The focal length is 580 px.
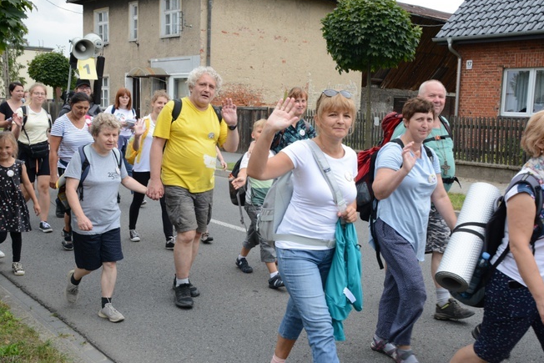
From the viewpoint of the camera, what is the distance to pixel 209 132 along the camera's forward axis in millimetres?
5023

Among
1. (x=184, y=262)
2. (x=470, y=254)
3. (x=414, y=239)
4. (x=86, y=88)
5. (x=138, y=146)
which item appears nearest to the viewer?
(x=470, y=254)

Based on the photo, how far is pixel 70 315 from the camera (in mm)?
4757

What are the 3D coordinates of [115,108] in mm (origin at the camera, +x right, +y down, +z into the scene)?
(-2422, -1137, 8973)

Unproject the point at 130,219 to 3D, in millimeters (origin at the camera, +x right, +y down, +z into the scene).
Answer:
(-1812, 491, 7443)

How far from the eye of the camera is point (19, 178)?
5.99 metres

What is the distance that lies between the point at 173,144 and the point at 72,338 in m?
1.72

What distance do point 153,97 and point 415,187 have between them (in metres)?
4.88

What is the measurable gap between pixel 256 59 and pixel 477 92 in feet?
33.5

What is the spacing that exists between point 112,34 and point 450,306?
85.3 feet

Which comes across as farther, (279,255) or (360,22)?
(360,22)

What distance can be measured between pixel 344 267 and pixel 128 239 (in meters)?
4.75

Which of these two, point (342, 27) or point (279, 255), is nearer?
point (279, 255)

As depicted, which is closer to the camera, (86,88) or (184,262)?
(184,262)

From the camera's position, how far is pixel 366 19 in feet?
48.6

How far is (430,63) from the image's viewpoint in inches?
1132

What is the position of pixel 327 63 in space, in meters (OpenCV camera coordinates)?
(2.58, -5.47, 26.86)

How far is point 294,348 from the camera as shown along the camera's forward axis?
13.8 feet

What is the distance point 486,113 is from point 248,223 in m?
10.6

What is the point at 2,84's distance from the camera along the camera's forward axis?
53881 millimetres

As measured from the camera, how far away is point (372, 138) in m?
16.9

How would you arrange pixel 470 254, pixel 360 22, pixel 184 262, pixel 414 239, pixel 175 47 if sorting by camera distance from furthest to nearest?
pixel 175 47 > pixel 360 22 > pixel 184 262 > pixel 414 239 > pixel 470 254

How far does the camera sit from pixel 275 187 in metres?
3.35
